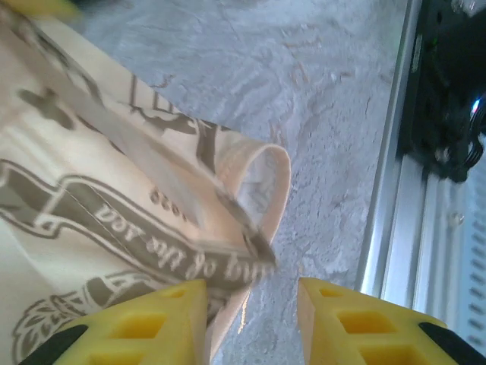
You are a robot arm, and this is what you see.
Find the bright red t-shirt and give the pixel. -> bright red t-shirt not found
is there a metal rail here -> yes
